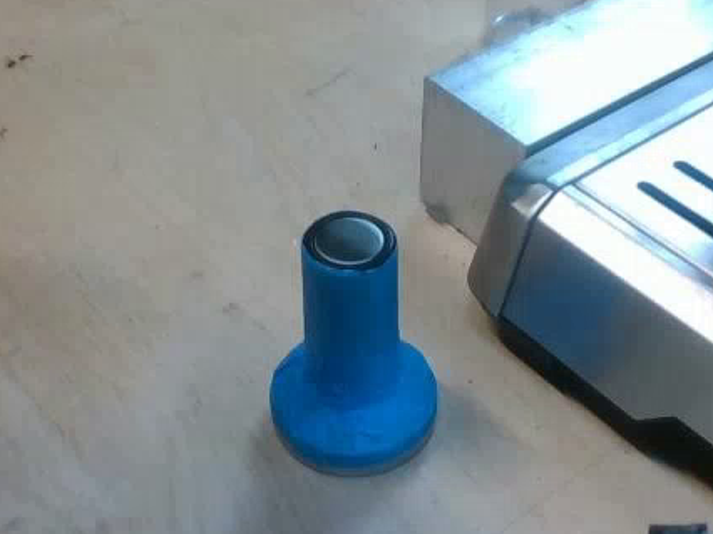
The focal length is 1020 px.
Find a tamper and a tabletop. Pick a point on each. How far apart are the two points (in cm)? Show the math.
Tamper: pixel (350, 375), depth ≈ 28.3 cm
Tabletop: pixel (9, 283), depth ≈ 35.7 cm
Difference across the image ≈ 12.4 cm
Depth difference = 35.7 - 28.3 = 7.4 cm
Straight-line distance = sqrt(difference across the image^2 + depth difference^2) = sqrt(12.4^2 + 7.4^2) = 14.4 cm
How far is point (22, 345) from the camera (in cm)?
33.7
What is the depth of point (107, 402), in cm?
32.1
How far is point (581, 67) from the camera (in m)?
0.345
